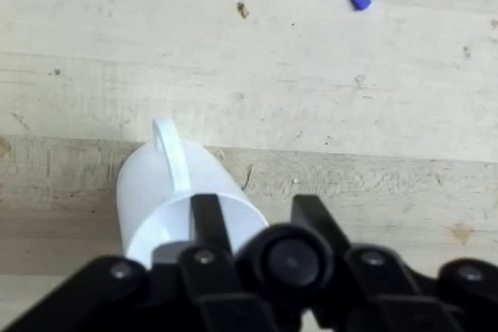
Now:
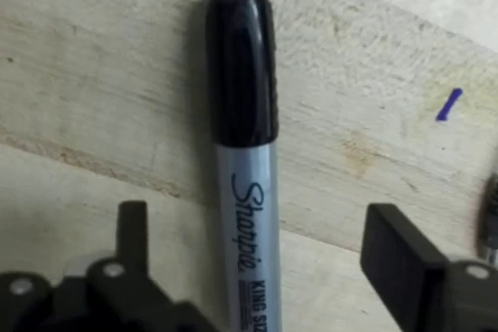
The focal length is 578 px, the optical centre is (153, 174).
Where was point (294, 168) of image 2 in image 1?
[425, 249]
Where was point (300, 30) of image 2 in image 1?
[420, 186]
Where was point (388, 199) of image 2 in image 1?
[482, 250]
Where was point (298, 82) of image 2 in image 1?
[422, 210]
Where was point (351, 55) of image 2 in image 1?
[449, 189]
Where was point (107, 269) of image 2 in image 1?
on the gripper
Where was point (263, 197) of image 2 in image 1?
hidden
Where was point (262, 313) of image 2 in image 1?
hidden
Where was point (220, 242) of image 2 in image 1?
hidden
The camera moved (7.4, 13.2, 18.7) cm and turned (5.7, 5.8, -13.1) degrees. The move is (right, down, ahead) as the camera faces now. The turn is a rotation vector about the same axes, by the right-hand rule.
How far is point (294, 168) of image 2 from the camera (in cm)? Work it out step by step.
Same point in image 1: (425, 249)
Lens distortion: small
Without the rotation = (425, 249) rotated by (-5.7, -5.8, 13.1) degrees = (333, 356)
Shift in y = 356 - 168 = 188 px
Pixels from centre = 356 - 174 = 182 px
Depth = (focal length · move down - pixels from centre · move ahead) / shift = (578 · 13.2 - 182 · 18.7) / 188 = (7629.6 - 3403.4) / 188 = 4226.2 / 188 = 22.5 cm
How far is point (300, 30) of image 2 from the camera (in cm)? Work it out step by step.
Same point in image 1: (420, 186)
Lens distortion: small
Without the rotation = (420, 186) rotated by (-5.7, -5.8, 13.1) degrees = (339, 294)
Shift in y = 294 - 30 = 264 px
Pixels from centre = 294 - 174 = 120 px
Depth = (focal length · move down - pixels from centre · move ahead) / shift = (578 · 13.2 - 120 · 18.7) / 264 = (7629.6 - 2244) / 264 = 5385.6 / 264 = 20.4 cm
